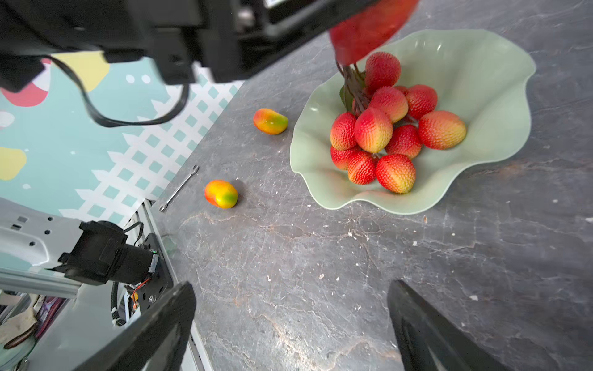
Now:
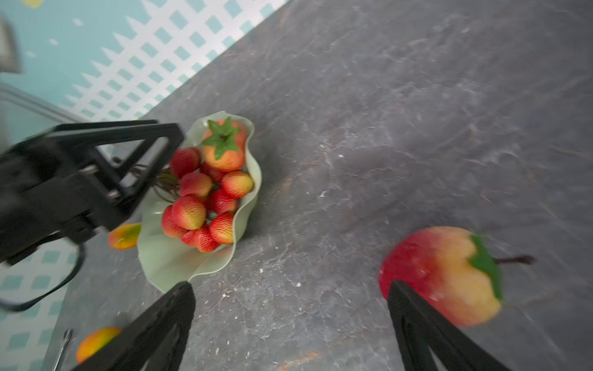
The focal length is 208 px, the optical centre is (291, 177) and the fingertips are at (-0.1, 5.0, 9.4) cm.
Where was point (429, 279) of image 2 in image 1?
out of view
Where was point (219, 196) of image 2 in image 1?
[406, 132]
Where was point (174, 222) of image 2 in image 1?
[354, 131]
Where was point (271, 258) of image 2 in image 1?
[437, 240]
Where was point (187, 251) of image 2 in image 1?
[330, 169]
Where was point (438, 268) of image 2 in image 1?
out of view
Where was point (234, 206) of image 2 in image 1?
[416, 154]
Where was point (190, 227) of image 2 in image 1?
[369, 145]
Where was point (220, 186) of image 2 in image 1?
[412, 121]
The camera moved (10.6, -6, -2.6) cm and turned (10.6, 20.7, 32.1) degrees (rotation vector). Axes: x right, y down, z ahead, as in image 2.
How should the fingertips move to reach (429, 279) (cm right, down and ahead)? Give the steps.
Same point in image 1: out of view, so can't triangulate
Depth ≈ 13.0 cm
Right of the camera ≈ 8.6 cm
Down from the camera ≈ 6.0 cm
From the fingertips = (right, down, depth) − fingertips = (8.6, 6.0, 13.0) − (-0.1, 5.0, 9.4) = (8.7, 1.0, 3.6) cm
Between the fingers? no
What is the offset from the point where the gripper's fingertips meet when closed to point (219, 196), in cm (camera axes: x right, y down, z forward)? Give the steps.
Same point in image 1: (406, 132)
Lens distortion: small
Corrected for the turn = (406, 132) rotated by (-10.6, -20.7, -32.1) degrees = (297, 144)
Disparity in x = 297 − 219 = 78 px
Pixels from centre = 297 − 291 = 6 px
Depth = (focal length × move right − pixels from centre × move ahead) / disparity = (208 × 10.6 − 6 × (-2.6)) / 78 = (2204.8 − (-15.6)) / 78 = 2220.4 / 78 = 28.5 cm
Right of the camera = (x − centre x) × depth / focal length = (219 − 291) × 28.5 / 208 = -9.9 cm
Down from the camera = (y − centre y) × depth / focal length = (196 − 177) × 28.5 / 208 = 2.6 cm
From the fingertips = (right, down, depth) − fingertips = (-9.9, 2.6, 28.5) − (-0.1, 5.0, 9.4) = (-9.8, -2.4, 19.1) cm
Between the fingers? no
